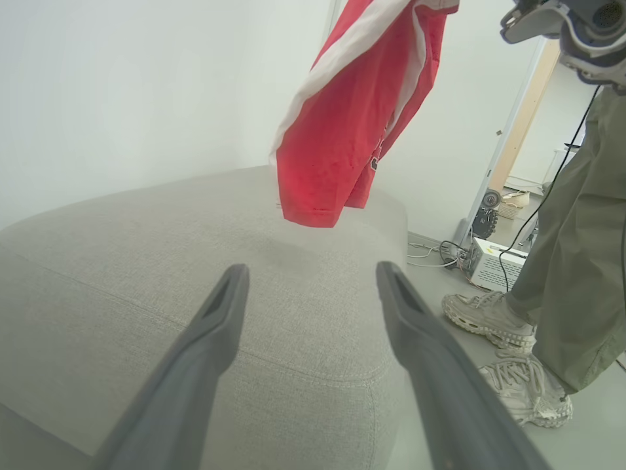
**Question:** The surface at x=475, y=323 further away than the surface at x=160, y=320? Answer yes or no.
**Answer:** yes

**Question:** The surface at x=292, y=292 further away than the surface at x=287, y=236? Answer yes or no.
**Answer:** no

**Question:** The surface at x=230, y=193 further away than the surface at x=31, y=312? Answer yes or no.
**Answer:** yes

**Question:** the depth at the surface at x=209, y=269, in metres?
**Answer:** 0.376 m

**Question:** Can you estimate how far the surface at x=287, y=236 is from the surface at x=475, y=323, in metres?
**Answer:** 0.841 m

